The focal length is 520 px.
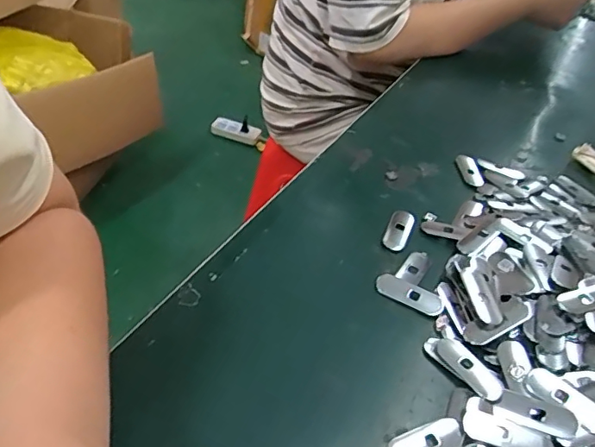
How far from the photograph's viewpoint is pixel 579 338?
1.160 feet

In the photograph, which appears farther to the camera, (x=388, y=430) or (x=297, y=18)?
(x=297, y=18)

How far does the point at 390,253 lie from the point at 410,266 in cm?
1.9

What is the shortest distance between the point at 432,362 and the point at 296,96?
634 mm

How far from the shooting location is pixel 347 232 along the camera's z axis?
0.434m

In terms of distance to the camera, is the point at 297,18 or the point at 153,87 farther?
the point at 153,87

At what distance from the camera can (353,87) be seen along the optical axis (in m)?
0.858

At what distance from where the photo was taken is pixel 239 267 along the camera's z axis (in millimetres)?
395

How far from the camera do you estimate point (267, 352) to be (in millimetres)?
349

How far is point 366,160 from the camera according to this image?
0.516 m

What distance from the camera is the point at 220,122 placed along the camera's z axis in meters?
1.712

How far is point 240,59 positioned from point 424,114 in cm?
159.2

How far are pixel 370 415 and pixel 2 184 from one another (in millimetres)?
237

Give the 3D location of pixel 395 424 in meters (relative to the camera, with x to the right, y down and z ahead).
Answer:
(0.058, 0.120, 0.314)

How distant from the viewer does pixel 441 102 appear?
0.635m

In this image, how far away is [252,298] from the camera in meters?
0.379

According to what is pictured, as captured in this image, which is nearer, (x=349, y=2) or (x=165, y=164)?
(x=349, y=2)

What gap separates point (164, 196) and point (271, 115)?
642 millimetres

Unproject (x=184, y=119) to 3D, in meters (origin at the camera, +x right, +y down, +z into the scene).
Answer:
(-0.389, -0.359, 1.816)

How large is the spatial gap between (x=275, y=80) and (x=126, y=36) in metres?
0.666

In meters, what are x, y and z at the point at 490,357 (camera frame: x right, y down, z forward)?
(0.130, 0.090, 0.353)

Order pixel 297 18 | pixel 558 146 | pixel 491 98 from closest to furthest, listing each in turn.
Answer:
pixel 558 146, pixel 491 98, pixel 297 18

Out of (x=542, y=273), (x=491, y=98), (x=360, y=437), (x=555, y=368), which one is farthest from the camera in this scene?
(x=491, y=98)
